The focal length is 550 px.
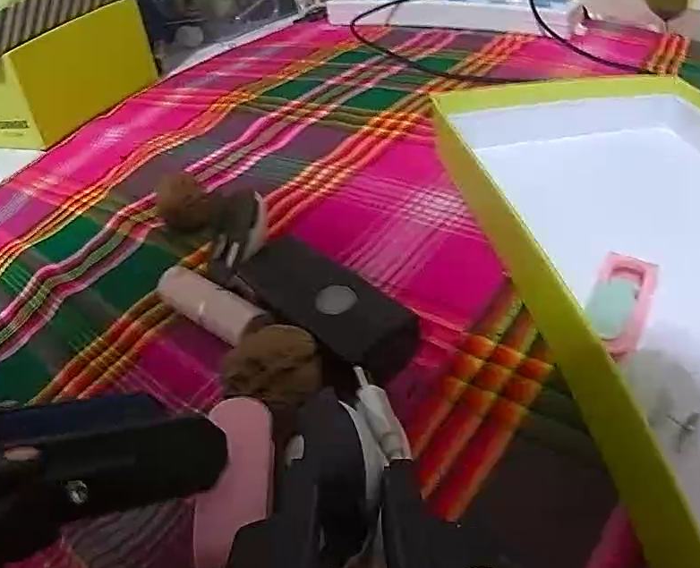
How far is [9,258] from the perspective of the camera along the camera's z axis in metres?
0.281

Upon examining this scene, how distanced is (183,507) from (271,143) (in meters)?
0.232

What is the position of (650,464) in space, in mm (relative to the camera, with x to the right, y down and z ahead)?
(69, 39, 107)

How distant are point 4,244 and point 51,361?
14.4cm

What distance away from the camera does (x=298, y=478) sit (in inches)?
4.02

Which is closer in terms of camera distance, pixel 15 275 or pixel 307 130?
pixel 15 275

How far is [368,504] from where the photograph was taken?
0.364ft

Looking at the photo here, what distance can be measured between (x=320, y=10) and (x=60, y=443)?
62.5 cm

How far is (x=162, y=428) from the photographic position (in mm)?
114

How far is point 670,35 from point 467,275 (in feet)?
1.442

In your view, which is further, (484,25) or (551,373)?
(484,25)

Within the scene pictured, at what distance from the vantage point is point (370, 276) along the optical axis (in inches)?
8.42

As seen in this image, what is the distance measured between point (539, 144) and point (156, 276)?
0.203m

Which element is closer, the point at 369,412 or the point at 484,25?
the point at 369,412

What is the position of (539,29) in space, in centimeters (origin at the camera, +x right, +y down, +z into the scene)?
(16.8, -23.1, 43.8)

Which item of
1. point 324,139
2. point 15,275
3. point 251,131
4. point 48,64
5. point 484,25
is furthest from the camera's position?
point 484,25

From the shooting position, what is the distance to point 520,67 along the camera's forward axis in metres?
0.374

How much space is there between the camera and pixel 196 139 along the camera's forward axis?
1.154 ft

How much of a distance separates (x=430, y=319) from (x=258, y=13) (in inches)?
21.52

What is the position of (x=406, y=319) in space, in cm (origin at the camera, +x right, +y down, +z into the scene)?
(1.7, 1.1, 16.4)

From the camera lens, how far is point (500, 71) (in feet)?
1.219

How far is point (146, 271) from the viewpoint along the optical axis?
0.243 m

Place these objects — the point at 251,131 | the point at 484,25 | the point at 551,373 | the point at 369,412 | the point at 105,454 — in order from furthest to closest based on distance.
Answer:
the point at 484,25, the point at 251,131, the point at 551,373, the point at 369,412, the point at 105,454
